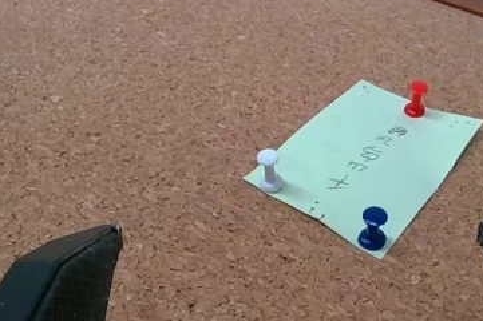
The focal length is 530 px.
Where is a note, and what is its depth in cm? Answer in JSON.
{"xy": [367, 162], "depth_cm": 17.6}
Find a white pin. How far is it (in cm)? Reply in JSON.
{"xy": [268, 167], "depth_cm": 15.9}
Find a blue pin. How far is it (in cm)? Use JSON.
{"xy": [372, 229], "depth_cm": 14.5}
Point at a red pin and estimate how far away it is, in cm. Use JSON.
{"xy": [416, 99], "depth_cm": 19.3}
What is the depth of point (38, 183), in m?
0.17
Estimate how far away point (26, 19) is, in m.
0.24
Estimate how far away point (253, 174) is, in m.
0.17
